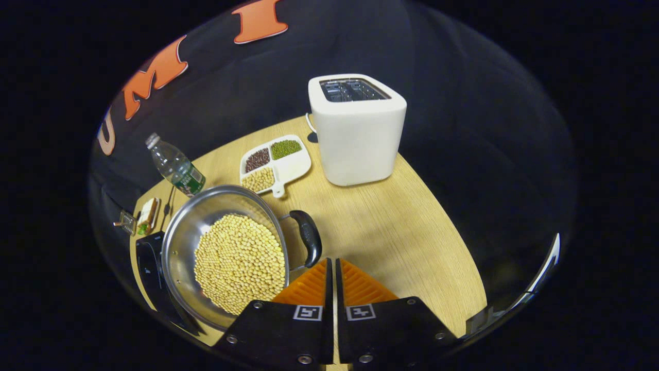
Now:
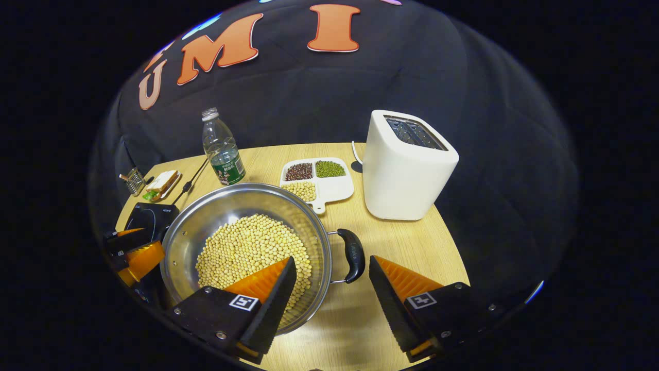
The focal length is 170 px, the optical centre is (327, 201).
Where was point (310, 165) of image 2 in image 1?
[266, 150]
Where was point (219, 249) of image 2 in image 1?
[206, 257]
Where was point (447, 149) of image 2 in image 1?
[390, 97]
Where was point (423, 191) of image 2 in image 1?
[379, 147]
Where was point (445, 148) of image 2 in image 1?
[388, 97]
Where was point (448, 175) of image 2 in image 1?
[400, 124]
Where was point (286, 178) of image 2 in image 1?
[245, 170]
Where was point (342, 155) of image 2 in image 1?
[297, 130]
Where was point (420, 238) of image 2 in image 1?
[392, 197]
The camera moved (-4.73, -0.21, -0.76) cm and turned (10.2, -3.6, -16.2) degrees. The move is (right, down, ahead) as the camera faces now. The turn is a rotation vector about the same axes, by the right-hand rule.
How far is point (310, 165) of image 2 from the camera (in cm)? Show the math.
Same point in image 1: (266, 150)
Lens distortion: too large to triangulate
Estimated depth ≈ 42.6 cm
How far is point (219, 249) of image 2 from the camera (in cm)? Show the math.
Same point in image 1: (206, 257)
Lens distortion: too large to triangulate
Estimated depth ≈ 23.3 cm
